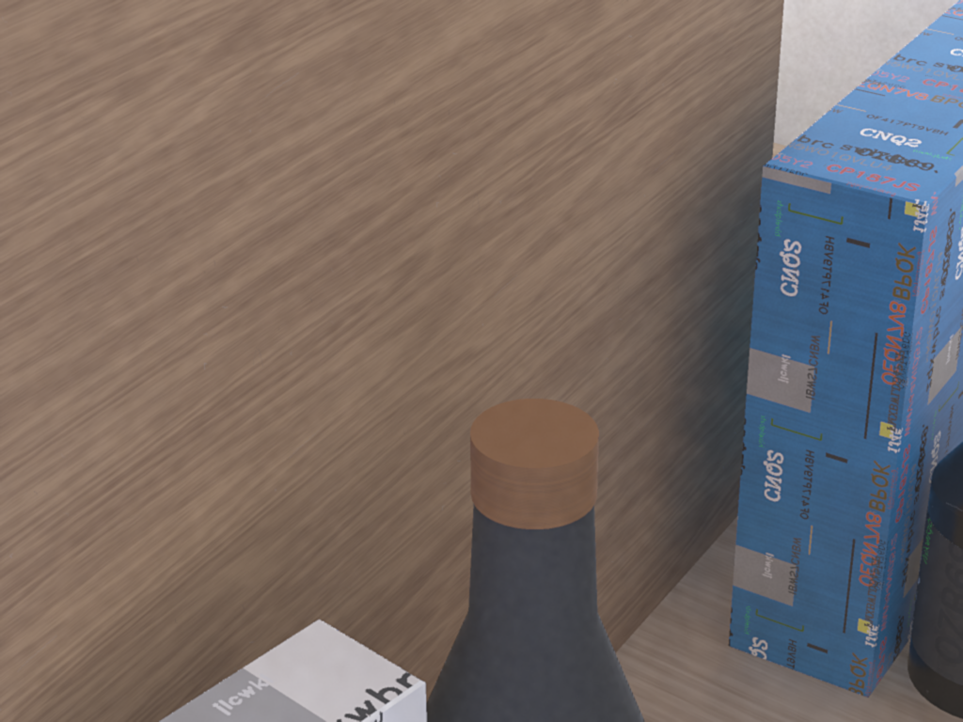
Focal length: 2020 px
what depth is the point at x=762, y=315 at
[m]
0.689

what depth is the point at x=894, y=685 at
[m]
0.746

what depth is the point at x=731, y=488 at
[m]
0.824

